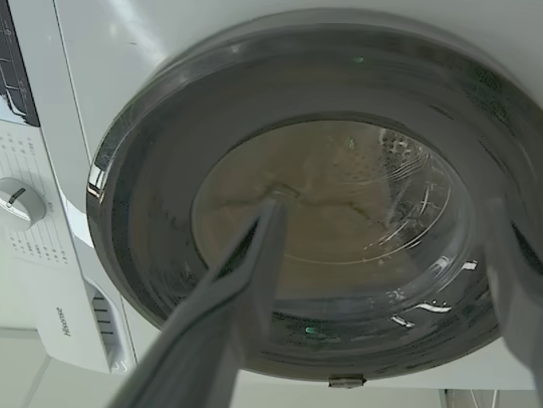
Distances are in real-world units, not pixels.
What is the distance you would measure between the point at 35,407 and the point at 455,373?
1.18 meters

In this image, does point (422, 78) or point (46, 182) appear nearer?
point (422, 78)

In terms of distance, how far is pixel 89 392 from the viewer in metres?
1.47

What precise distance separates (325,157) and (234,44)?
0.582 feet

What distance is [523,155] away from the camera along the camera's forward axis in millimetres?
403

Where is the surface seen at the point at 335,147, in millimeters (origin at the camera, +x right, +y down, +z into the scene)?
(65, -59, 510)

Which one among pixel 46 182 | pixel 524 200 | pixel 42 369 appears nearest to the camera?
pixel 524 200

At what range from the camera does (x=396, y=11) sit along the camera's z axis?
0.39 meters

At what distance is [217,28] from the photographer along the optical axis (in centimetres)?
41.9

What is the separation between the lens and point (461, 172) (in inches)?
17.72

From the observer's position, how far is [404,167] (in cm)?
52.8

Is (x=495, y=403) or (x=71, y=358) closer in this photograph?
(x=71, y=358)

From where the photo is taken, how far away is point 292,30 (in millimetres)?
364

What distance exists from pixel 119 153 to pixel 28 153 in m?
0.13

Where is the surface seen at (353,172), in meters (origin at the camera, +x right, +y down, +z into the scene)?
(0.087, -0.034, 0.532)

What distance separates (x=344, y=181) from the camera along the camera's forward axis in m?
0.54

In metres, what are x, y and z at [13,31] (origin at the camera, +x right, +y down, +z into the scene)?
(-0.207, -0.141, 0.448)

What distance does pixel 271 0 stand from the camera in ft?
1.31

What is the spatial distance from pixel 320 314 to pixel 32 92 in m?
0.40

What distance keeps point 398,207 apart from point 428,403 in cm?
112.6

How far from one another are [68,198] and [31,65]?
0.466 ft

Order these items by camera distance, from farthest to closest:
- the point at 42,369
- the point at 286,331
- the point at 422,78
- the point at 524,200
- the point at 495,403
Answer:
the point at 42,369, the point at 495,403, the point at 286,331, the point at 524,200, the point at 422,78
